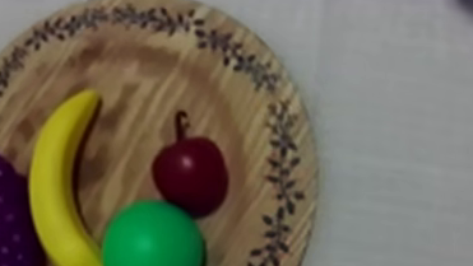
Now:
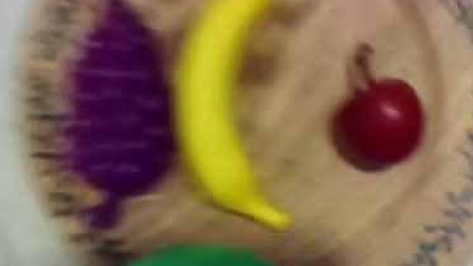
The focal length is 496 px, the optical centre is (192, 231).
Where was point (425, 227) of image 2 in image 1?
[250, 252]
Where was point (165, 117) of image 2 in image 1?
[23, 224]
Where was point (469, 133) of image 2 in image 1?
[270, 159]
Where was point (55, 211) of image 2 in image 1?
out of view
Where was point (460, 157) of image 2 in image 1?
[267, 182]
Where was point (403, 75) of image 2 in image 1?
[205, 133]
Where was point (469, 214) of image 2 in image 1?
[287, 228]
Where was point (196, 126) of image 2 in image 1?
[43, 224]
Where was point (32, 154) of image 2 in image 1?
out of view
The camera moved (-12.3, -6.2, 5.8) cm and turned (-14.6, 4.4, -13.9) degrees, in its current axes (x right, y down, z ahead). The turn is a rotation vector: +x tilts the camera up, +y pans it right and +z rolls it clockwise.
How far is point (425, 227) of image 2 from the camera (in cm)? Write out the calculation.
Match in image 1: (250, 252)
Lens distortion: too large to triangulate
Depth by eye ≈ 28.2 cm
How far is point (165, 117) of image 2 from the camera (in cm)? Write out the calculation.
Match in image 1: (23, 224)
Lens distortion: too large to triangulate
Depth by eye ≈ 27.4 cm
